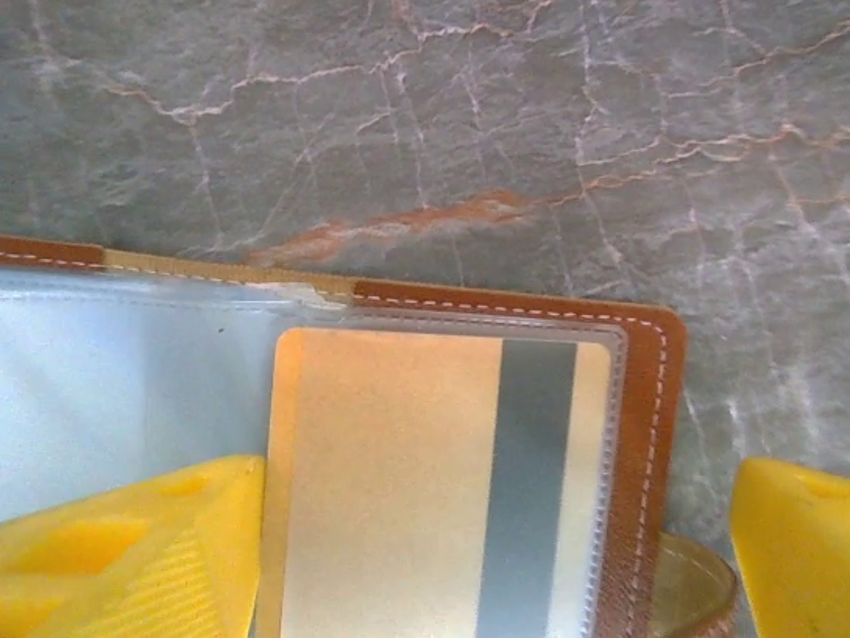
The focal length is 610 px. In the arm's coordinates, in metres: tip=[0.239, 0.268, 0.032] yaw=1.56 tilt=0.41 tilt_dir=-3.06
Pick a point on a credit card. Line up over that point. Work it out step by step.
Credit card: at (421, 482)
Spot straight below the gripper: (507, 472)
Gap right in the picture ≈ -0.014 m
Gap up in the picture ≈ -0.001 m
Picture right, in the arm's axes = (cos(yaw), sin(yaw)) = (cos(1.56), sin(1.56)) = (0.011, 1.000)
Picture up, in the arm's axes = (-sin(yaw), cos(yaw)) = (-1.000, 0.011)
Move = gap right · picture right + gap up · picture up = -0.014 · (0.011, 1.000) + (-0.001) · (-1.000, 0.011) = (0.001, -0.014) m
New position = tip + move = (0.239, 0.268) + (0.001, -0.014) = (0.240, 0.254) m
Distance to move = √(0.001² + (-0.014)²) = 0.014 m
Lined up to begin with (within 0.02 m)? 0.014 < 0.02, so yes
